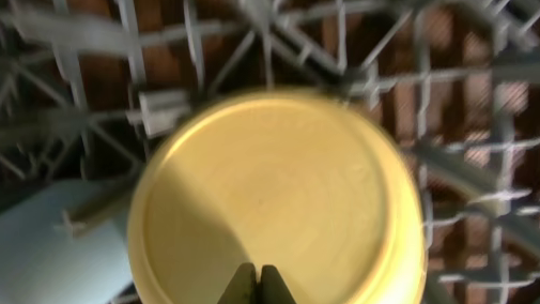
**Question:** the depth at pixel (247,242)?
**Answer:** About 4.5 inches.

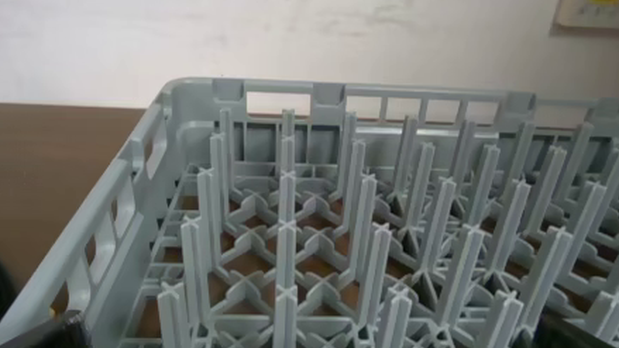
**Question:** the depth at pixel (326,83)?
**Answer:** About 17.3 inches.

